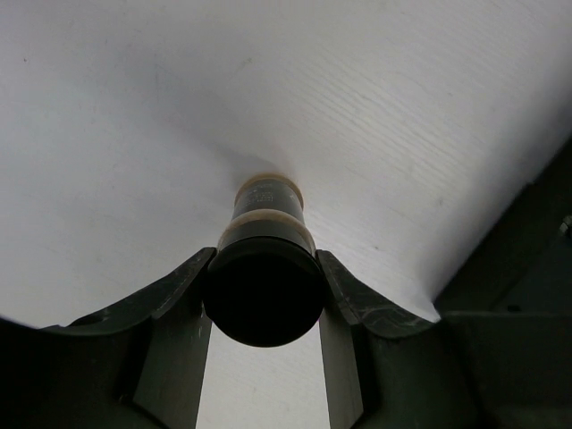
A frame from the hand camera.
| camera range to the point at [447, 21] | 20.2 centimetres |
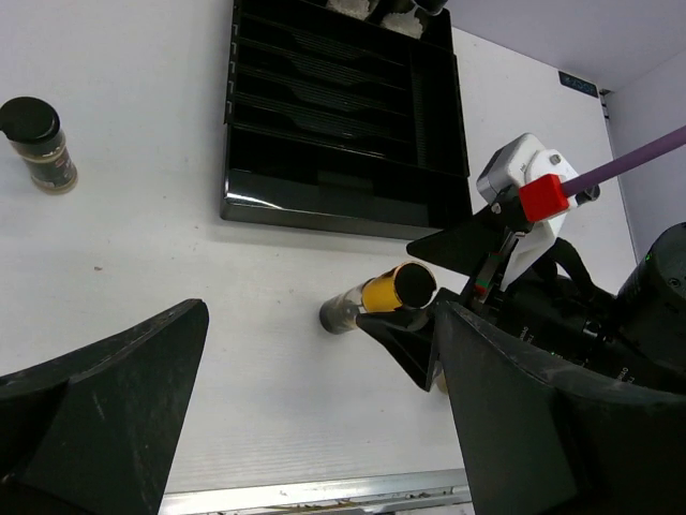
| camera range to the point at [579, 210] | 72.8 centimetres |
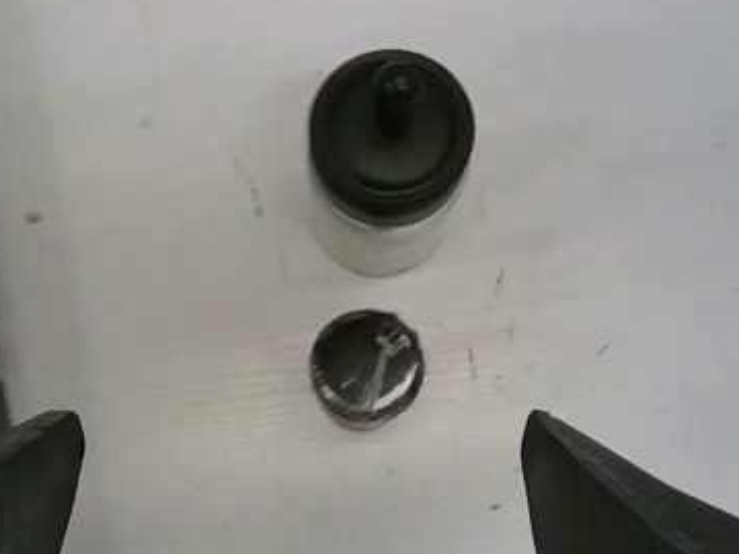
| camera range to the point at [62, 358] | 38.4 centimetres |
